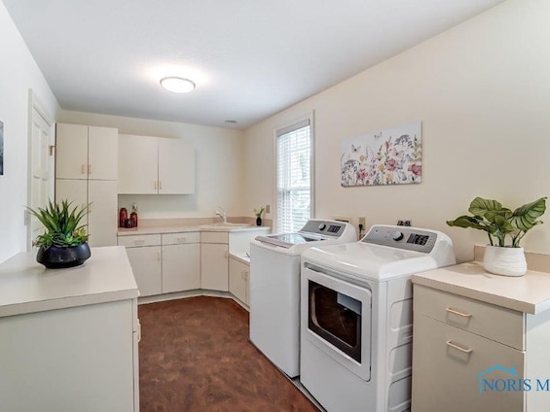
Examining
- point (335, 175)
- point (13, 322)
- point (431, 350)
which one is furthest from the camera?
point (335, 175)

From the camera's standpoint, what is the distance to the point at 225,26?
6.19 feet

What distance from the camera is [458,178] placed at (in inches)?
74.6

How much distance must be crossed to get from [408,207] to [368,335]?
104cm

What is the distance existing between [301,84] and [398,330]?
220 cm

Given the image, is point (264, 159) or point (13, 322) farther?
point (264, 159)

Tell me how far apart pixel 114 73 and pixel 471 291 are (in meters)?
2.94

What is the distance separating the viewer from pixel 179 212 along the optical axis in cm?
434

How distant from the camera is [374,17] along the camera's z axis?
1.78m

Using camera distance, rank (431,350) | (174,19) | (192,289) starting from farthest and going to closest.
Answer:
(192,289)
(174,19)
(431,350)

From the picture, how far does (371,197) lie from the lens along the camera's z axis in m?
2.49

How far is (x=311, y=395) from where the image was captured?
198 cm

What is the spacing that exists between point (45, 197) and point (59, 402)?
2359 millimetres

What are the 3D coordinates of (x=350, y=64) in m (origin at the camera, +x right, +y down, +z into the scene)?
(0.60, -1.12, 2.41)

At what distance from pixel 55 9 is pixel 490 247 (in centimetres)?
271

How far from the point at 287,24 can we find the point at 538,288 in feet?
6.21

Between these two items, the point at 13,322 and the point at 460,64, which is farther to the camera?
the point at 460,64

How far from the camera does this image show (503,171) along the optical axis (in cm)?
169

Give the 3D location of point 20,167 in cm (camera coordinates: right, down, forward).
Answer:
(-171, -26, 201)

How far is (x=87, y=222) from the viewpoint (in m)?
3.39

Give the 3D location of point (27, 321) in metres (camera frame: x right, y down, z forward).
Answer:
(-0.84, 0.39, 1.02)

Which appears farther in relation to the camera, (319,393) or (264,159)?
(264,159)

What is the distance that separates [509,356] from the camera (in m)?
1.20
